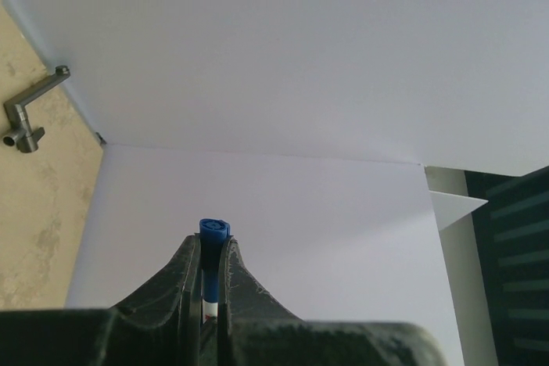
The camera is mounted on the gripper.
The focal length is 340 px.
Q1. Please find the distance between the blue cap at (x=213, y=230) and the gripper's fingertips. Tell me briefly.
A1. The gap from the gripper tips to the blue cap at (x=213, y=230) is around 1.4 cm.

